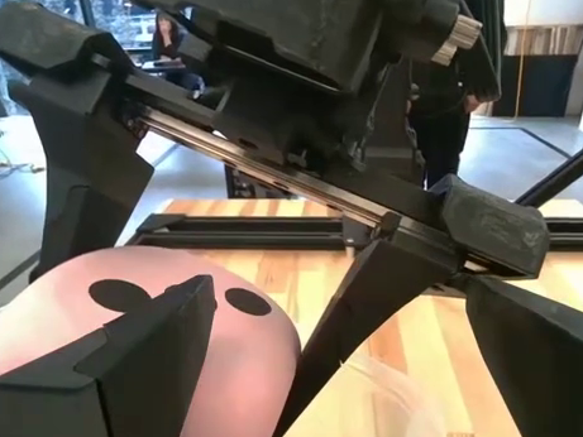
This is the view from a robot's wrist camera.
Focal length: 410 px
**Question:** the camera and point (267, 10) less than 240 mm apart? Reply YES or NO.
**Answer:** YES

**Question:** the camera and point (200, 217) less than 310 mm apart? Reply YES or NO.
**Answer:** NO

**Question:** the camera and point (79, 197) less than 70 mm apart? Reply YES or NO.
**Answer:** NO

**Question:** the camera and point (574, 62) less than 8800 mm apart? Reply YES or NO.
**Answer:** YES

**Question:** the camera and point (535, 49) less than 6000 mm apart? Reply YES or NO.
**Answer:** YES

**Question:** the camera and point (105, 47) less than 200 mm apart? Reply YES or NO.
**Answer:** YES

